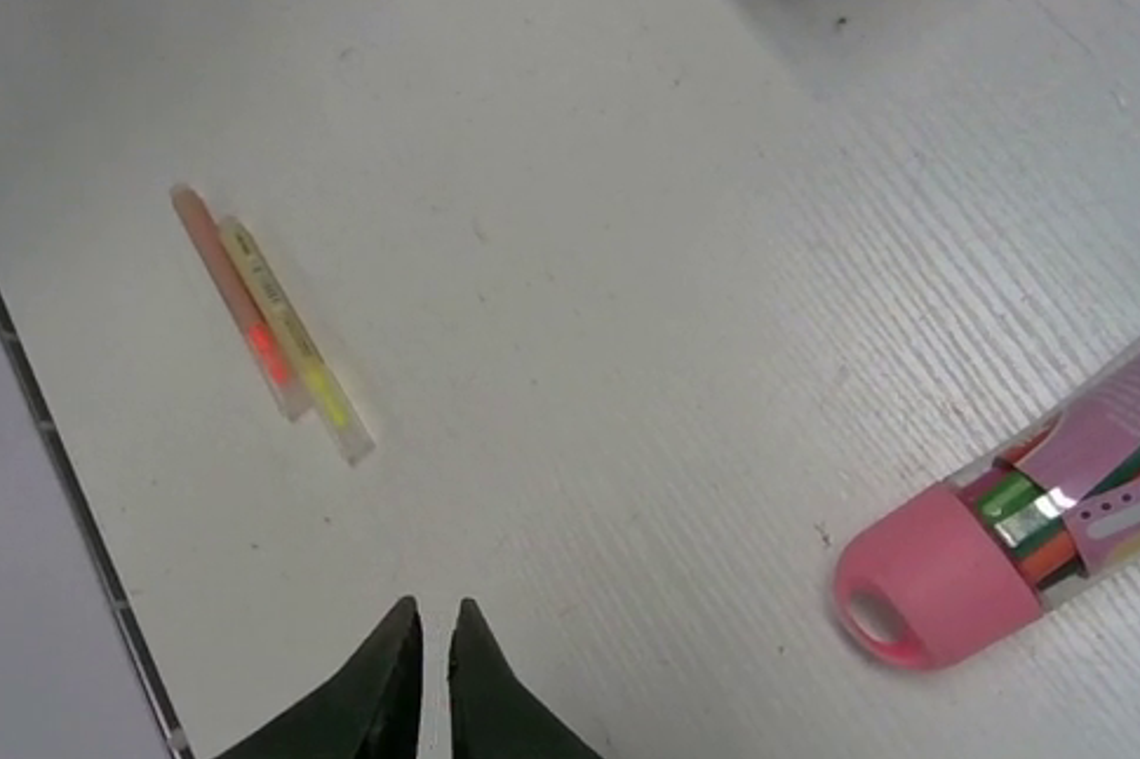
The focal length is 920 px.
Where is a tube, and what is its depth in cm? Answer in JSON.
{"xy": [1120, 471], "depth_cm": 21.0}
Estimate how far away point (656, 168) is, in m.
0.31
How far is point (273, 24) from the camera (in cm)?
38.3
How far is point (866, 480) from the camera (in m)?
0.27
